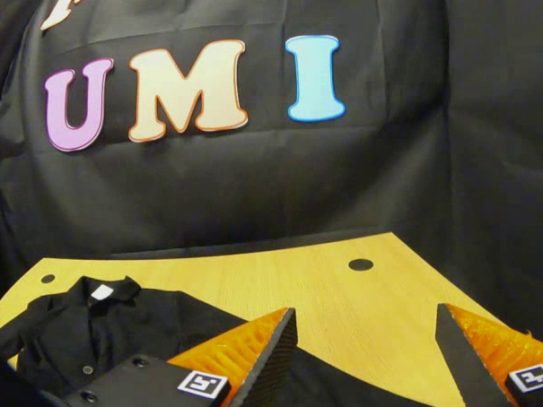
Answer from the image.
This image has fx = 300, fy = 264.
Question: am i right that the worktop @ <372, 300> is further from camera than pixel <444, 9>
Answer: no

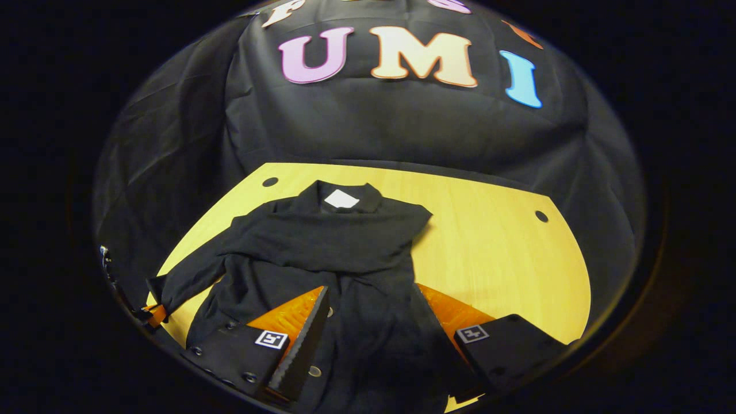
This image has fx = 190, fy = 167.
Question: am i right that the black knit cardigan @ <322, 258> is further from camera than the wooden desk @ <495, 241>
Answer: no

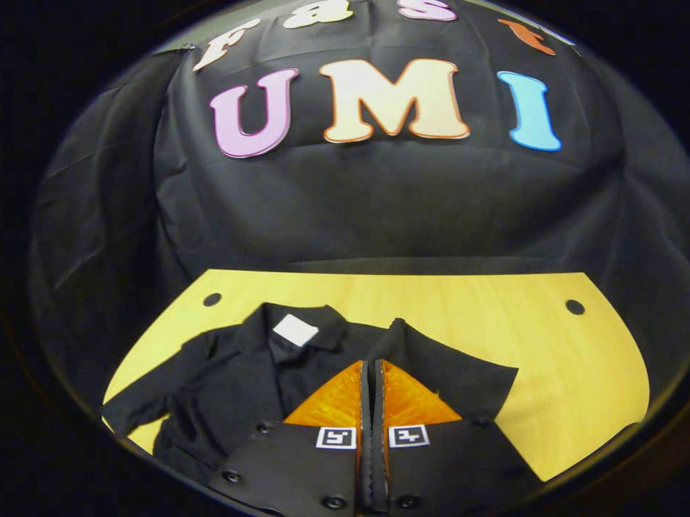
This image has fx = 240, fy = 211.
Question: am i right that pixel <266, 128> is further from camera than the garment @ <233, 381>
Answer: yes

